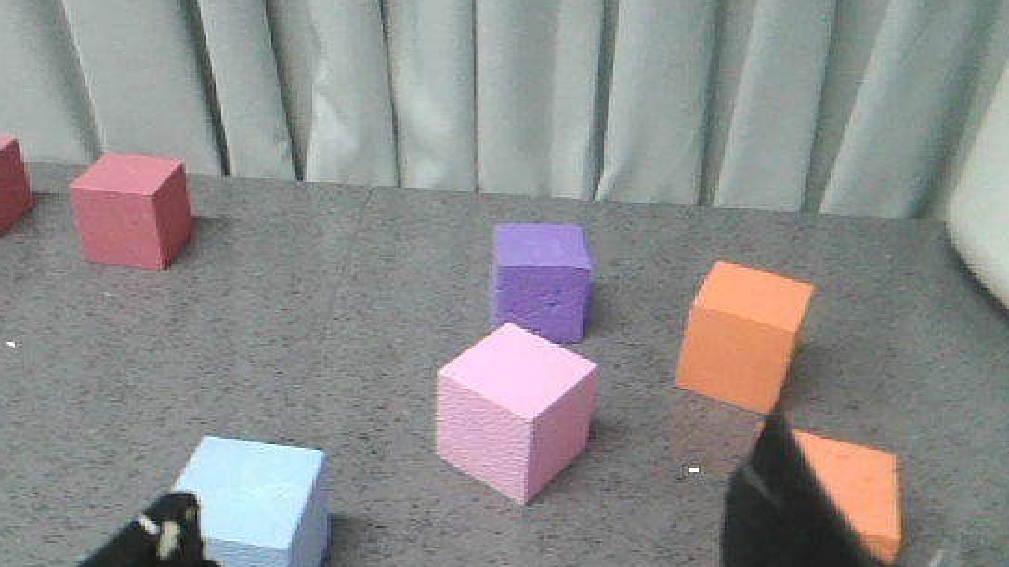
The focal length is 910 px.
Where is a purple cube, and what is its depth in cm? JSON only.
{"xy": [541, 257], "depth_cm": 58.3}
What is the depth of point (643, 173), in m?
0.77
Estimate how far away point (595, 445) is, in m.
0.52
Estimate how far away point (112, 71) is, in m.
0.75
